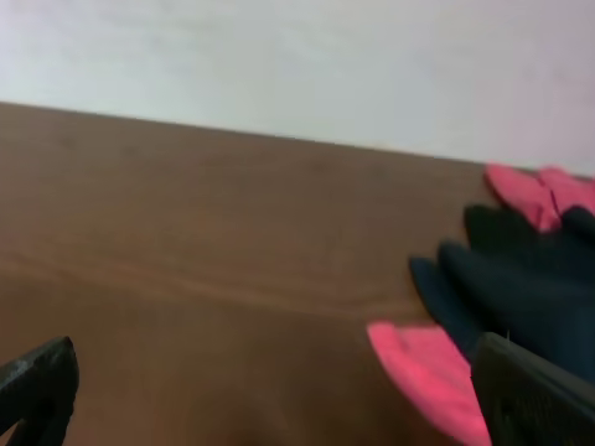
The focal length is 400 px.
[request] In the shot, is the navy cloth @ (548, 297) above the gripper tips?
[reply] Yes.
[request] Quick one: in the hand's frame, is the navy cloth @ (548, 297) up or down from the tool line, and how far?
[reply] It's 3.7 in down in the gripper's frame.
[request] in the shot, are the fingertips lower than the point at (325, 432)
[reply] No.
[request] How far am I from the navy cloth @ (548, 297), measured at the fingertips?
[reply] Something like 10.6 in.
